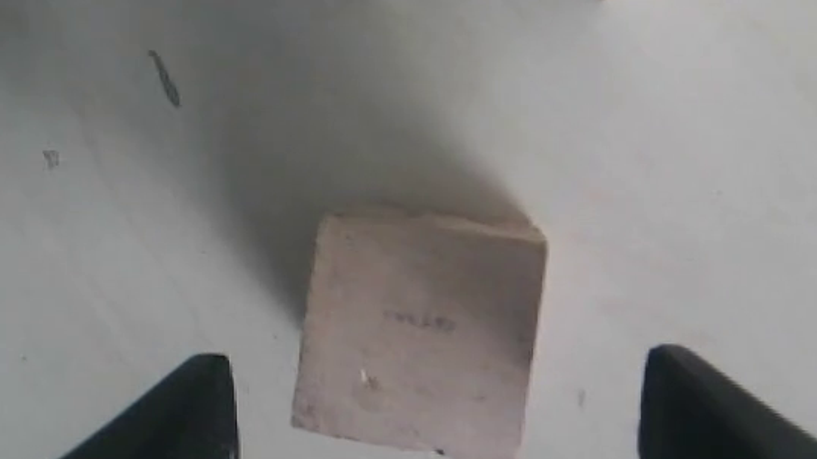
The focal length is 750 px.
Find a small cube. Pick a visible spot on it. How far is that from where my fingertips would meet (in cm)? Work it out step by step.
Where the fingertips would meet: at (438, 407), depth: about 12.0 cm
Small cube: at (416, 356), depth: about 12.6 cm
Forward = object depth - fingertip depth = 12.6 - 12.0 = 0.6 cm
Right of the fingertips: about -0.4 cm
Down from the fingertips: about -0.7 cm
Total distance = sqrt(forward^2 + right^2 + down^2) = sqrt(0.6^2 + (-0.4)^2 + (-0.7)^2) = 1.0 cm
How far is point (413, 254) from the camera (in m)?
0.126
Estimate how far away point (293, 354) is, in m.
0.169
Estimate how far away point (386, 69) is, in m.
0.165
